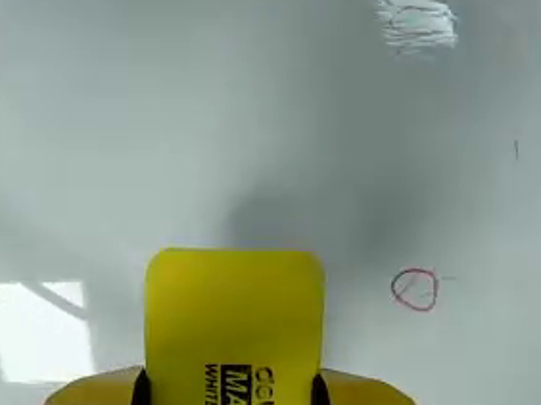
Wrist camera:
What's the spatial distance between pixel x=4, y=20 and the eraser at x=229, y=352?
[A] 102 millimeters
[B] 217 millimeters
B
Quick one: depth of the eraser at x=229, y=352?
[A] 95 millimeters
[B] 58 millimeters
A
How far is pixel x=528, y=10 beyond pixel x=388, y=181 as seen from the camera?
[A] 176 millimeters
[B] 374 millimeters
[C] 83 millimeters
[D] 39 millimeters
D
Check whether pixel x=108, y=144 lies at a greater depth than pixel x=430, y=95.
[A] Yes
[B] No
B
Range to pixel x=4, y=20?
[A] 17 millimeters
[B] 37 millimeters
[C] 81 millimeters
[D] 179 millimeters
D
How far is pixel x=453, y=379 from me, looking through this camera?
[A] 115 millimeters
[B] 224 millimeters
B
